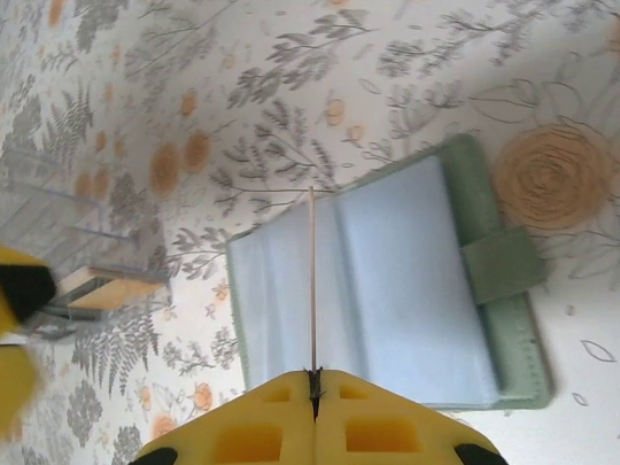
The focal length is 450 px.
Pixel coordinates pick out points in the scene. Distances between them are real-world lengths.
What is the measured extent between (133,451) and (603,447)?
31.8 centimetres

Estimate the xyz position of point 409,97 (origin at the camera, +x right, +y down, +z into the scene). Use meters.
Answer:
(0.044, -0.061, 0.199)

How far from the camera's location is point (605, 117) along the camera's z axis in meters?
0.15

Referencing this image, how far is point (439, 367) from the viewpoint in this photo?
17.8cm

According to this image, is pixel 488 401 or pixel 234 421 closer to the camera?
pixel 234 421

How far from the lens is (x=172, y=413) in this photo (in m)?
0.31

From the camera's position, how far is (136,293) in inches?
12.45

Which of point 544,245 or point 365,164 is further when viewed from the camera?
point 365,164

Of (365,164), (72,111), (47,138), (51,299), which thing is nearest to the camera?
(51,299)

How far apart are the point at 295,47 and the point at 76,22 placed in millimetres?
339

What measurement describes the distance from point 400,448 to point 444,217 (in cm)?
12.7

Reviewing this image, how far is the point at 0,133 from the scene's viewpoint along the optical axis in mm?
621

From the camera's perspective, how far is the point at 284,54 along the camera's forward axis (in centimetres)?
25.3

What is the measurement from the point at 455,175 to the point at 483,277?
43 mm

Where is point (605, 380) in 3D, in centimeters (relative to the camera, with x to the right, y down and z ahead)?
(9.7, 4.9, 14.7)

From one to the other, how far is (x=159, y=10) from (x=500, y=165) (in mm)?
301

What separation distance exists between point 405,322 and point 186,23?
0.26 meters

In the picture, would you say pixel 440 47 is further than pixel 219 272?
No

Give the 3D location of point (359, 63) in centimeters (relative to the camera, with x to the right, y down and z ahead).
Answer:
(2.4, -8.3, 21.8)

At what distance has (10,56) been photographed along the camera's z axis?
61.1 centimetres

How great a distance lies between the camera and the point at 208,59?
0.30 metres

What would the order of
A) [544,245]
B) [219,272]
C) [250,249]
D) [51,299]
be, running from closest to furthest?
1. [544,245]
2. [51,299]
3. [250,249]
4. [219,272]

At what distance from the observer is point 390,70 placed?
206 millimetres
